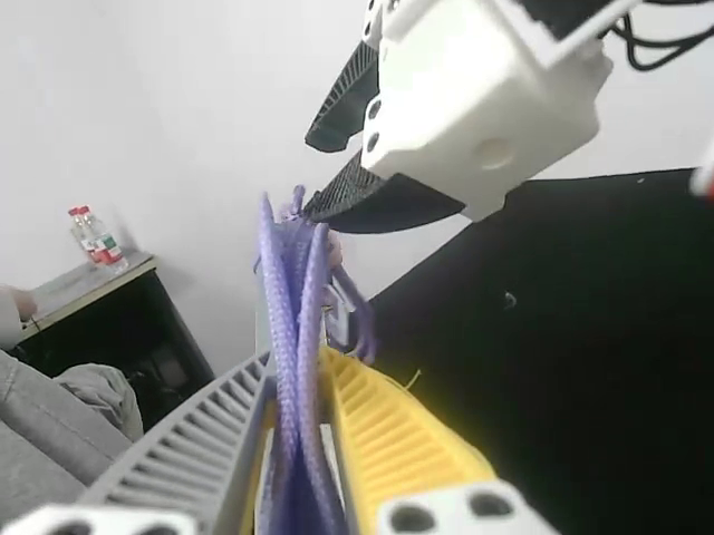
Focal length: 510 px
Prompt: In terms of distance from the camera, does pixel (x=657, y=490) exceed the white wall near (x=169, y=100)? Answer yes or no.
Response: no

Prompt: which one closer to camera, pixel (x=222, y=352) or pixel (x=492, y=203)?
Response: pixel (x=492, y=203)

Prompt: Between pixel (x=228, y=235) and the white wall near (x=169, y=100), what's the distance, in m?
Response: 0.357

Prompt: Which one is less deep in the scene, pixel (x=228, y=235) or pixel (x=556, y=145)?
Response: pixel (x=556, y=145)

